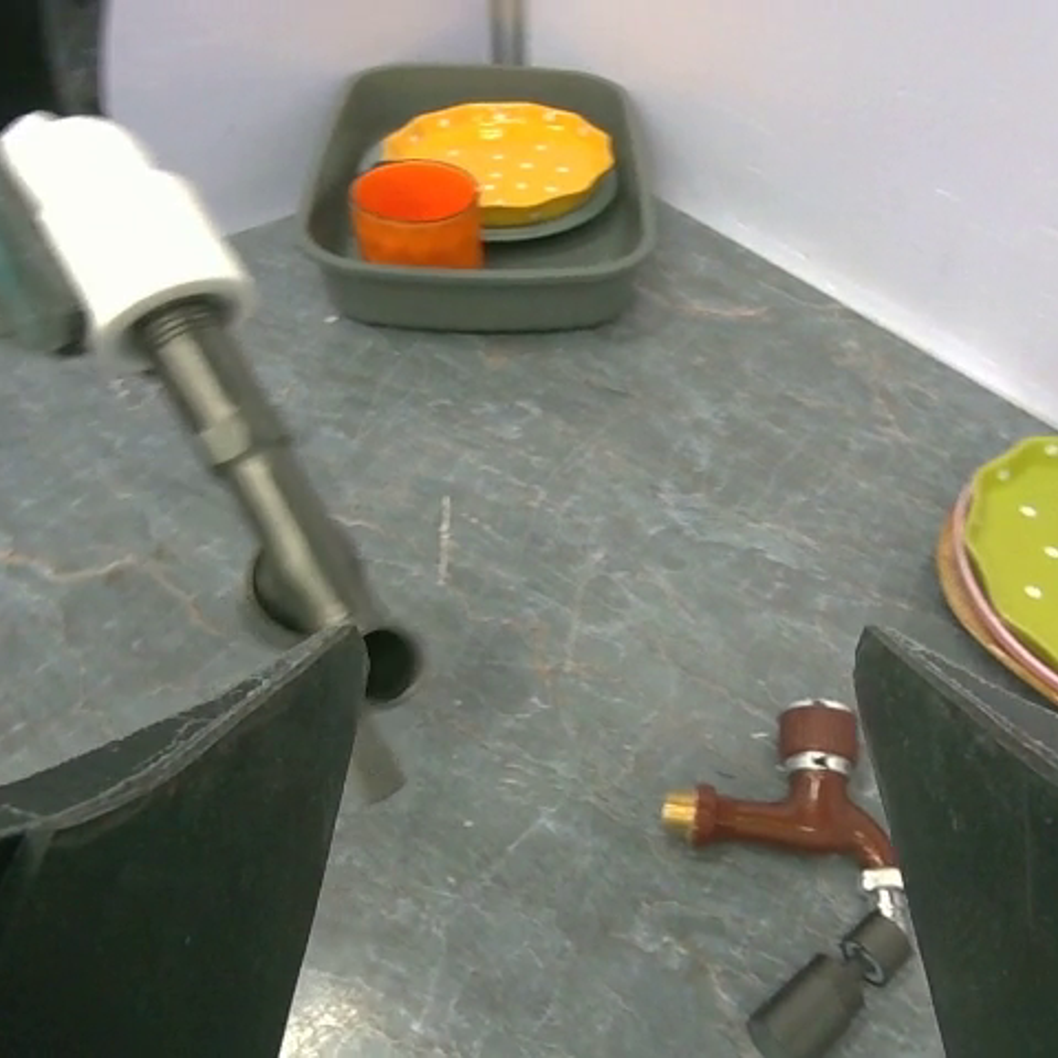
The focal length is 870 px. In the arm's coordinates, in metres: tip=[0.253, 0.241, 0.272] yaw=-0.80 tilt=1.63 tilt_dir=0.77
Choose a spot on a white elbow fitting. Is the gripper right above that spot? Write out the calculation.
White elbow fitting: pixel (137, 247)
Going straight down, the gripper lands at: (563, 1038)
Gap right in the picture ≈ -0.102 m
Gap up in the picture ≈ 0.081 m
Picture right, in the arm's axes = (cos(yaw), sin(yaw)) = (cos(-0.80), sin(-0.80)) = (0.697, -0.717)
Picture up, in the arm's axes = (-sin(yaw), cos(yaw)) = (0.717, 0.697)
Move = gap right × picture right + gap up × picture up = -0.102 × (0.697, -0.717) + 0.081 × (0.717, 0.697) = (-0.013, 0.130) m
New position = tip + move = (0.253, 0.241) + (-0.013, 0.130) = (0.240, 0.371) m
Distance to move = √((-0.013)² + 0.130²) = 0.131 m
Lined up (within 0.02 m)? 0.131 ≥ 0.02, so no
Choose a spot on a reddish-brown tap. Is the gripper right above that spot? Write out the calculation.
Reddish-brown tap: pixel (818, 816)
Going straight down, the gripper lands at: (563, 1038)
Gap right in the picture ≈ 0.109 m
Gap up in the picture ≈ 0.082 m
Picture right, in the arm's axes = (cos(yaw), sin(yaw)) = (cos(-0.80), sin(-0.80)) = (0.697, -0.717)
Picture up, in the arm's axes = (-sin(yaw), cos(yaw)) = (0.717, 0.697)
Move = gap right × picture right + gap up × picture up = 0.109 × (0.697, -0.717) + 0.082 × (0.717, 0.697) = (0.135, -0.021) m
New position = tip + move = (0.253, 0.241) + (0.135, -0.021) = (0.388, 0.220) m
Distance to move = √(0.135² + (-0.021)²) = 0.137 m
Lined up (within 0.02 m)? 0.137 ≥ 0.02, so no
